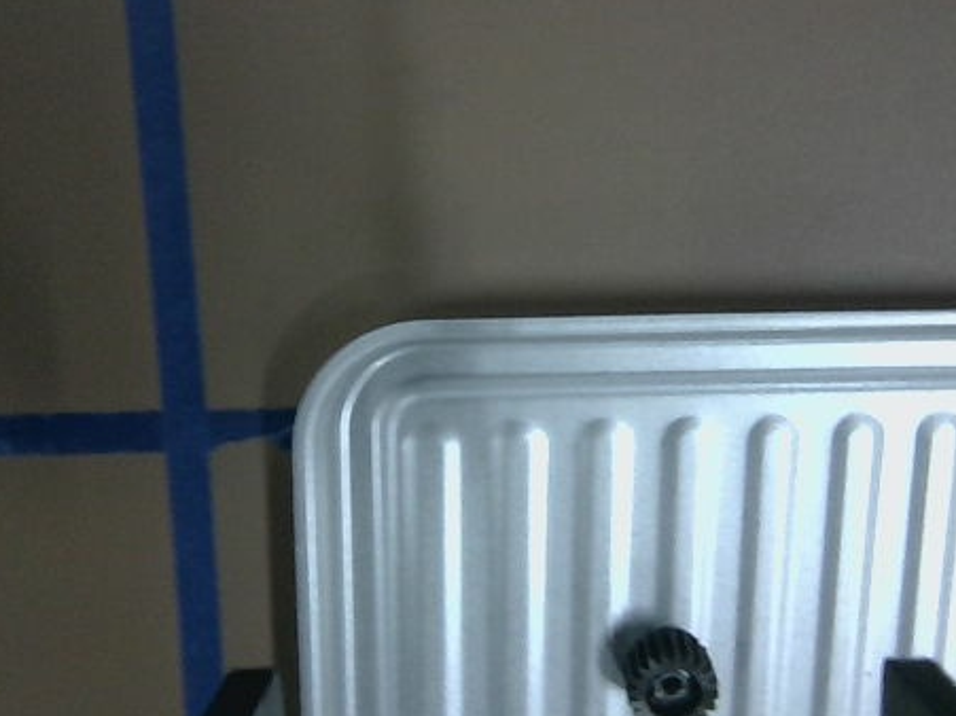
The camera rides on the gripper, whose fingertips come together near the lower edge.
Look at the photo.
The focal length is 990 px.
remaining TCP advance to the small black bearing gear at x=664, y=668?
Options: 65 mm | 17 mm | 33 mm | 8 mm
65 mm
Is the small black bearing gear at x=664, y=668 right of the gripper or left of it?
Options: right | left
right
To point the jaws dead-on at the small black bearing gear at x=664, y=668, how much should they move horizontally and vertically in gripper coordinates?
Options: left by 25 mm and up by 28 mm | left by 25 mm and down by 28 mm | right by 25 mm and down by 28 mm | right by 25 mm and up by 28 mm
right by 25 mm and down by 28 mm
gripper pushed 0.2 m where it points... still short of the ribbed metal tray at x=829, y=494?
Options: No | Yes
No
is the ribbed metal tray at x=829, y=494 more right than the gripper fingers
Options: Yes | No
Yes
